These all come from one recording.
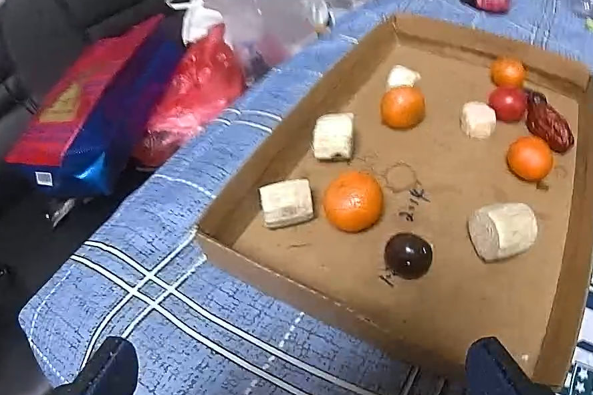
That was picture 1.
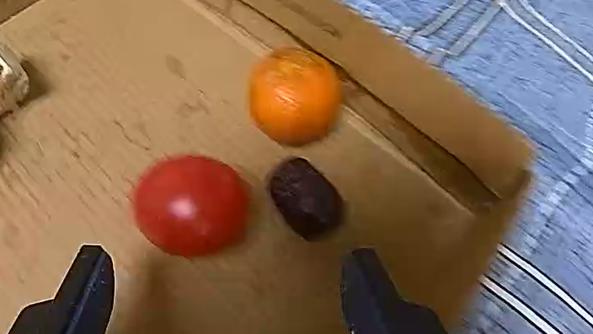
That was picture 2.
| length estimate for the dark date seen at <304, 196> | 2.7 centimeters |
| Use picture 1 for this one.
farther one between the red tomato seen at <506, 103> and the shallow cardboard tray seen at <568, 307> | the red tomato |
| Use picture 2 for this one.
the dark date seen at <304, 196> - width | 1.8 centimeters |
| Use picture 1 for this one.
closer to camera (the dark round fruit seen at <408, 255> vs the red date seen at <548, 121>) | the dark round fruit |
